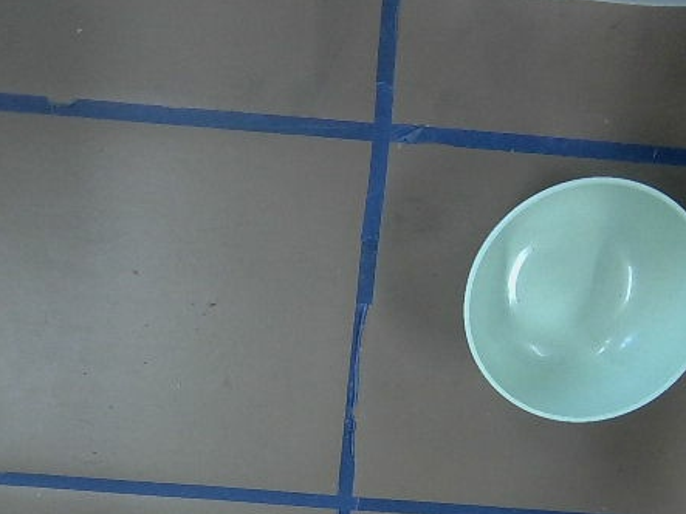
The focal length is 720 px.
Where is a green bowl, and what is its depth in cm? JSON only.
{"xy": [587, 308], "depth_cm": 44.1}
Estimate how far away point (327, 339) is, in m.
0.45
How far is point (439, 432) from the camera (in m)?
0.47
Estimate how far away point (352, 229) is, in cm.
43.2
